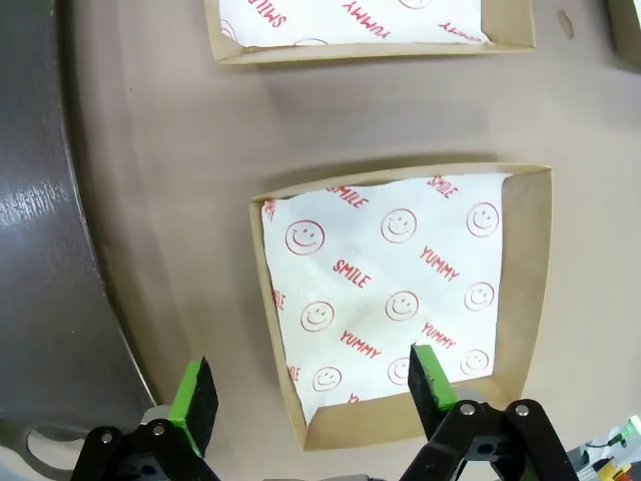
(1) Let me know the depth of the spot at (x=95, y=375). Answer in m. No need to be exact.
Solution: 0.19
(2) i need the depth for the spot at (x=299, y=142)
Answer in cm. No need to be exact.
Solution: 16
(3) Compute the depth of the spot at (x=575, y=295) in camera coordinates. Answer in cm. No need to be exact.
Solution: 19
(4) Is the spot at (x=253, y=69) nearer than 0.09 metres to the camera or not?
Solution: no
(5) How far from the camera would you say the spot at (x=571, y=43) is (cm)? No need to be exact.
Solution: 14
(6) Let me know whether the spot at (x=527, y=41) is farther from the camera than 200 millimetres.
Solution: no
